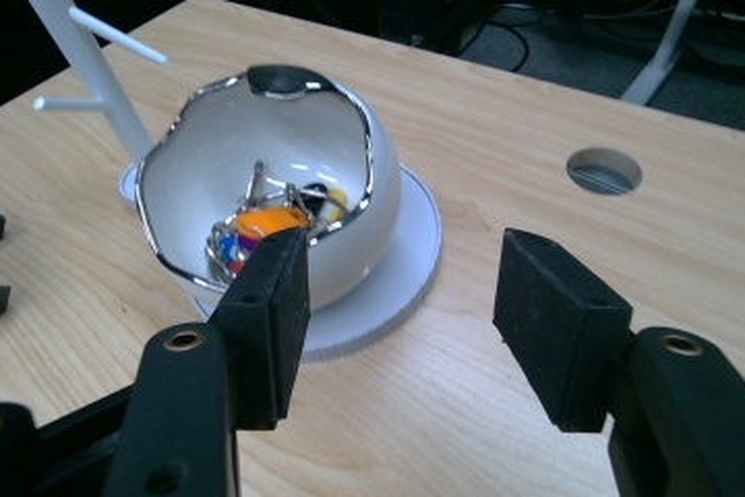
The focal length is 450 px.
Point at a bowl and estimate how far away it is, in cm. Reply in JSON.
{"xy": [272, 160], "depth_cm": 29.1}
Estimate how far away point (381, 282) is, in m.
0.26
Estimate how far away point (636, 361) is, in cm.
6.9
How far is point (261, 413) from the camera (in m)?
0.08
